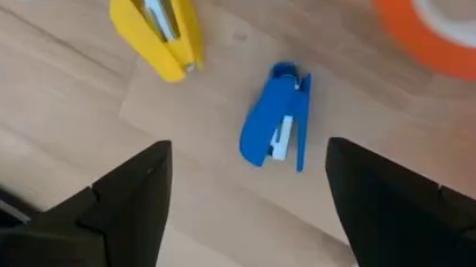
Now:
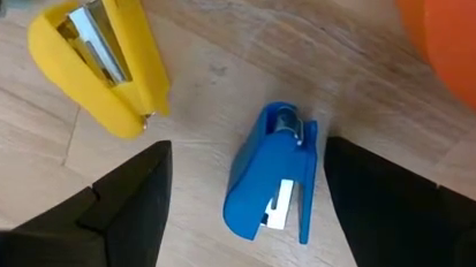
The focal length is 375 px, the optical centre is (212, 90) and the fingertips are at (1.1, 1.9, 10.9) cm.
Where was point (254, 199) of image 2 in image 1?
[263, 132]
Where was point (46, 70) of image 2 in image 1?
[120, 29]
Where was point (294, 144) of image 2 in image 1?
[293, 87]
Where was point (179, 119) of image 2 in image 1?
[209, 72]
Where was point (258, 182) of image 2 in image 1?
[266, 117]
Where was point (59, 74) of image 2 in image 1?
[129, 31]
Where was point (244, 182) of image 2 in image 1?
[255, 117]
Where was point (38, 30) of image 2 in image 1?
out of view
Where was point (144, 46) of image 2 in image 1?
[190, 14]
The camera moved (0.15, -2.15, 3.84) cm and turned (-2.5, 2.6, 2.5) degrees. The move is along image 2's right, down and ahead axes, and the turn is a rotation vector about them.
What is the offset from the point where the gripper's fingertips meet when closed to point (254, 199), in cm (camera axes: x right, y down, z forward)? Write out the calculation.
Match in image 1: (263, 132)
Lens distortion: small
With the camera's turn undone = (263, 132) rotated by (2.5, -2.6, -2.5) degrees = (247, 113)
Shift in y = 113 - 199 = -86 px
Pixels from centre = 113 - 90 = 23 px
Depth = (focal length * move down - pixels from centre * move ahead) / shift = (375 * (-2.15) - 23 * 3.84) / (-86) = (-806.25 - 88.32) / (-86) = -894.57 / (-86) = 10.4 cm
Right of the camera = (x - centre x) * depth / focal length = (254 - 212) * 10.4 / 375 = 1.2 cm
Down from the camera = (y - centre y) * depth / focal length = (199 - 90) * 10.4 / 375 = 3.0 cm
Offset = (right, down, depth) - fingertips = (1.2, 3.0, 10.4) - (1.1, 1.9, 10.9) = (0.1, 1.1, -0.5) cm
Between the fingers? yes
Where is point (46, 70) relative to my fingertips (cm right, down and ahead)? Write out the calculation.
Match in image 1: (120, 29)
Lens distortion: small
With the camera's turn undone = (120, 29) rotated by (2.5, -2.6, -2.5) degrees = (98, 16)
Shift in y = 16 - 70 = -54 px
Pixels from centre = 16 - 90 = -74 px
Depth = (focal length * move down - pixels from centre * move ahead) / shift = (375 * (-2.15) - (-74) * 3.84) / (-54) = (-806.25 - (-284.16)) / (-54) = -522.09 / (-54) = 9.7 cm
Right of the camera = (x - centre x) * depth / focal length = (46 - 212) * 9.7 / 375 = -4.3 cm
Down from the camera = (y - centre y) * depth / focal length = (70 - 90) * 9.7 / 375 = -0.5 cm
Offset = (right, down, depth) - fingertips = (-4.3, -0.5, 9.7) - (1.1, 1.9, 10.9) = (-5.4, -2.4, -1.2) cm
Between the fingers? no
